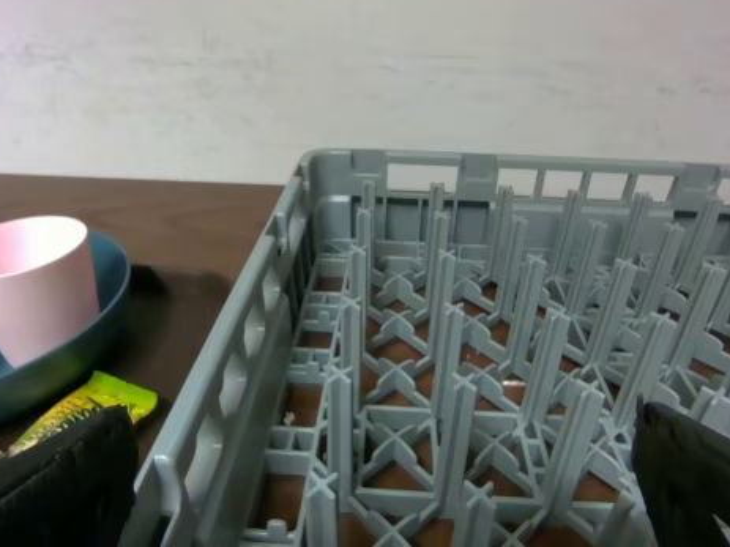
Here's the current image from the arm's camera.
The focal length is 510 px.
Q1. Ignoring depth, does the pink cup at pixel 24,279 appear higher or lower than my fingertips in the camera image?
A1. higher

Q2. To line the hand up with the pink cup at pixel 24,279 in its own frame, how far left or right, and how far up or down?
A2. left by 19.7 cm, down by 5.7 cm

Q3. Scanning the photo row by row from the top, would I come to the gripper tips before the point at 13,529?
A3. yes

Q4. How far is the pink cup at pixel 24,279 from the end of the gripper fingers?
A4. 27.4 cm

